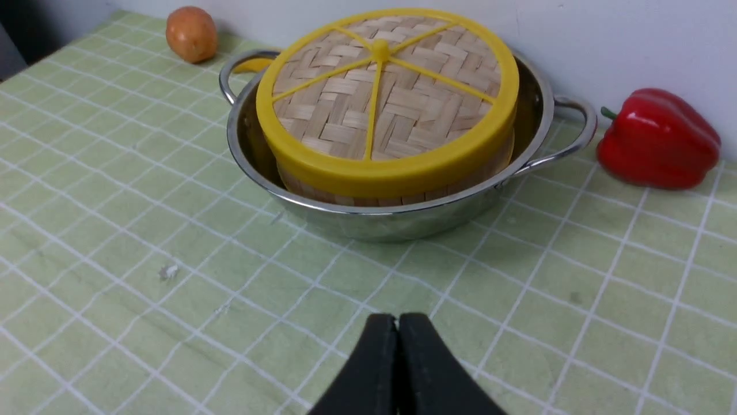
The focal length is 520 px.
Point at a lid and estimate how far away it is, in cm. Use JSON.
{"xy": [387, 93], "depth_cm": 42.9}
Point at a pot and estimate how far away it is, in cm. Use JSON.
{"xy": [405, 222], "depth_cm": 38.5}
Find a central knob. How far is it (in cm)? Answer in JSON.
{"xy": [380, 46], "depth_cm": 45.6}
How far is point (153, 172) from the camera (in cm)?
56.4
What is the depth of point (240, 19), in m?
0.70
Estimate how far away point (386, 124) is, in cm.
41.5
